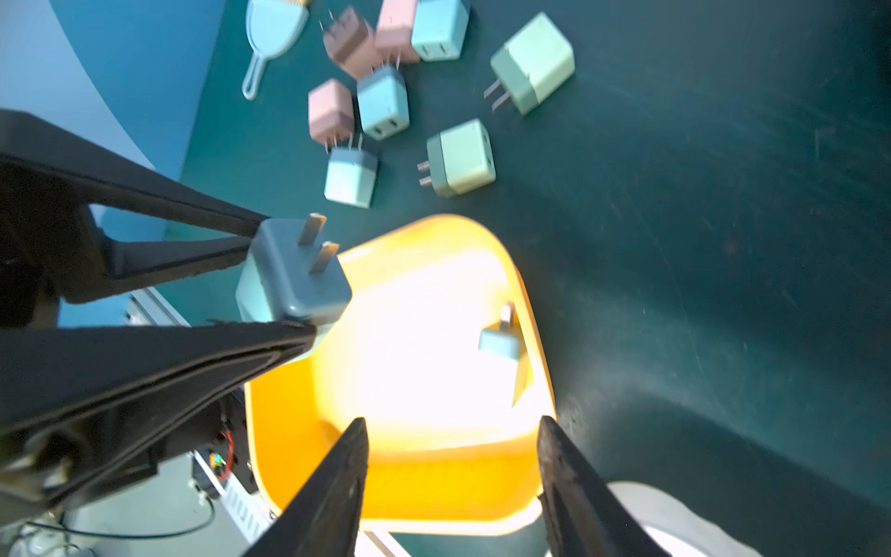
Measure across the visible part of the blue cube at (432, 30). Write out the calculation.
True size ≈ 4.4 cm
Edge pixels: (413, 30), (465, 30)
Size in pixels = 465 - 413 = 52 px
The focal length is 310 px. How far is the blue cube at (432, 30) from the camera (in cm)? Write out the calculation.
Depth = focal length · true size / size in pixels = 310 · 4.4 / 52 = 26.2 cm
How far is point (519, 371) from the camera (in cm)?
19.3
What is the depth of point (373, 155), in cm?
30.6
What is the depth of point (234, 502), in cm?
34.8
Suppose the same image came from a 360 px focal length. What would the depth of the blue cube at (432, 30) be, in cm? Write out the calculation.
Depth = focal length · true size / size in pixels = 360 · 4.4 / 52 = 30.5 cm
